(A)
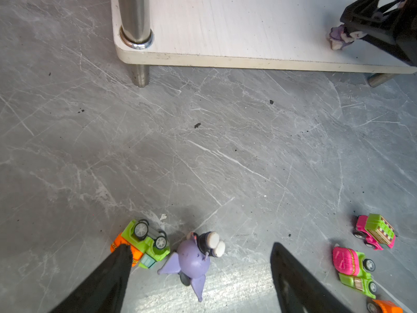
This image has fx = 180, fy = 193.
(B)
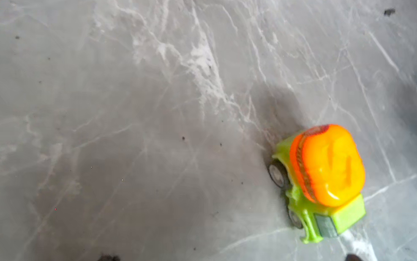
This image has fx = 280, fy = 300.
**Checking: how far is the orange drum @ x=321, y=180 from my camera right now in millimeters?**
about 110mm

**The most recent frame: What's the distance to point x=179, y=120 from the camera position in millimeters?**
about 128mm

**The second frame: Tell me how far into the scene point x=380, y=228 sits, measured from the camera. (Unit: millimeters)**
about 163mm

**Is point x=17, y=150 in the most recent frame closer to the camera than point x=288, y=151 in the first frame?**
yep

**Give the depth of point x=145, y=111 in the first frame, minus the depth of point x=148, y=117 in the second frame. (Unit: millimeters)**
93mm

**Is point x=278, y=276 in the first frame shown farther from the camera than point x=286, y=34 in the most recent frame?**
nope

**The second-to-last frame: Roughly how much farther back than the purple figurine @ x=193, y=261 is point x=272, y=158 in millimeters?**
about 92mm

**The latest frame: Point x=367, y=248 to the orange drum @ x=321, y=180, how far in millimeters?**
about 80mm

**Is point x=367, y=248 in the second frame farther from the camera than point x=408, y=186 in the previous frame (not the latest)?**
nope

